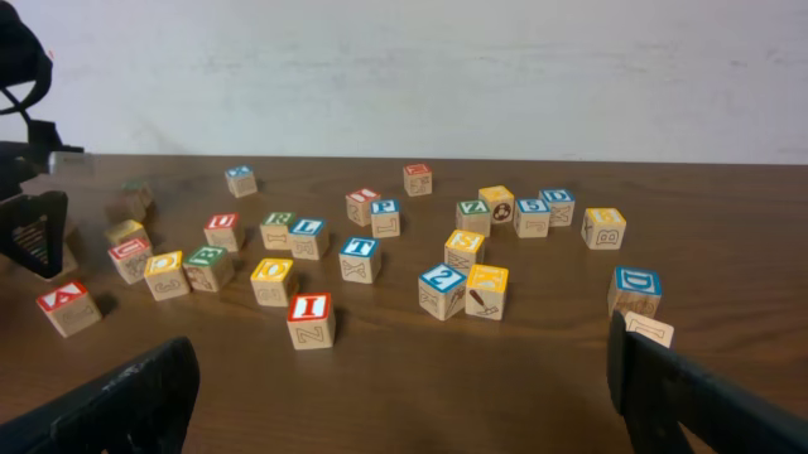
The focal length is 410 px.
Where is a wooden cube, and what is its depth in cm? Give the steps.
Pixel: (309, 322)
Opposite edges: (311, 294), (311, 348)
Size in pixels = 348 - 294 = 54 px
Real size ≈ 4.0 cm
Distance = focal length * real size / size in pixels = 410 * 4.0 / 54 = 30.4 cm
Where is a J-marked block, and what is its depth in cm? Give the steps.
Pixel: (442, 283)
Opposite edges: (441, 264), (441, 319)
Size in pixels = 319 - 264 = 55 px
Real size ≈ 4.5 cm
Distance = focal length * real size / size in pixels = 410 * 4.5 / 55 = 33.5 cm
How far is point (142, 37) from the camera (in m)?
0.60
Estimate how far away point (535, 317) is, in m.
0.33
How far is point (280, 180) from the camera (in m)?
0.58
